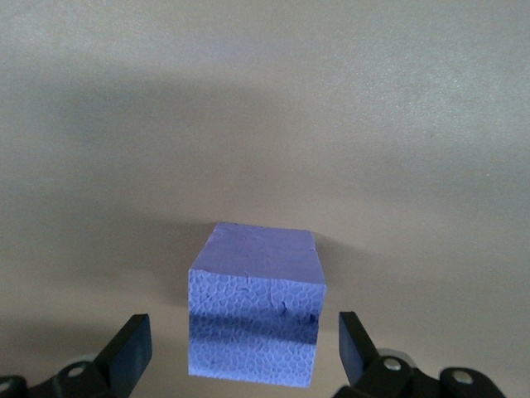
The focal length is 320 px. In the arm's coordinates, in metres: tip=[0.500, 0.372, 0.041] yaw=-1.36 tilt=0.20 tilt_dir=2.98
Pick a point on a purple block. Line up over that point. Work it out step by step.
Purple block: at (257, 289)
Where the gripper would land: (246, 317)
Gap right in the image ≈ 0.008 m
Gap up in the image ≈ 0.029 m
Image right, in the arm's axes = (cos(yaw), sin(yaw)) = (cos(-1.36), sin(-1.36)) = (0.209, -0.978)
Image up, in the arm's axes = (-sin(yaw), cos(yaw)) = (0.978, 0.209)
Move = gap right × image right + gap up × image up = 0.008 × (0.209, -0.978) + 0.029 × (0.978, 0.209) = (0.030, -0.002) m
Goal = tip + move = (0.500, 0.372) + (0.030, -0.002) = (0.530, 0.370) m
Distance to move = √(0.030² + (-0.002)²) = 0.030 m
Lined up before moving (within 0.02 m)? 0.030 ≥ 0.02, so no
